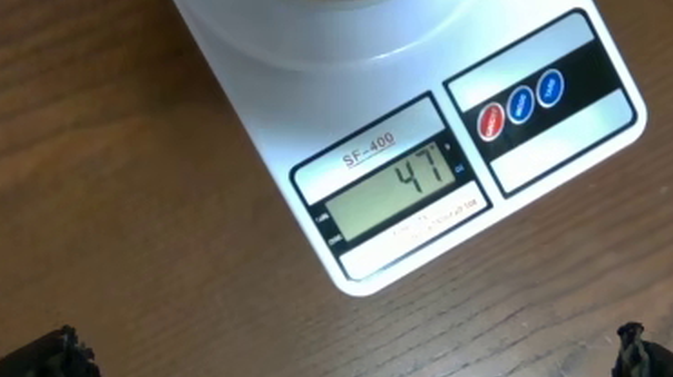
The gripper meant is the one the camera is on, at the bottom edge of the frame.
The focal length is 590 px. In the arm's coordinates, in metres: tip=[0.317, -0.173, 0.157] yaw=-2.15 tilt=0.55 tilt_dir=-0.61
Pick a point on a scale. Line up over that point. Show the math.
Scale: at (416, 138)
Going straight down, the gripper lands at: (348, 281)
Error right in the image ≈ 0.027 m
Error up in the image ≈ 0.059 m
Image right, in the arm's axes = (cos(yaw), sin(yaw)) = (cos(-2.15), sin(-2.15)) = (-0.547, -0.837)
Image up, in the arm's axes = (-sin(yaw), cos(yaw)) = (0.837, -0.547)
Move = error right × image right + error up × image up = 0.027 × (-0.547, -0.837) + 0.059 × (0.837, -0.547) = (0.035, -0.055) m
Target = tip + move = (0.317, -0.173) + (0.035, -0.055) = (0.352, -0.228) m
Distance to move = √(0.035² + (-0.055)²) = 0.065 m
Lined up before moving (within 0.02 m)? 0.065 ≥ 0.02, so no
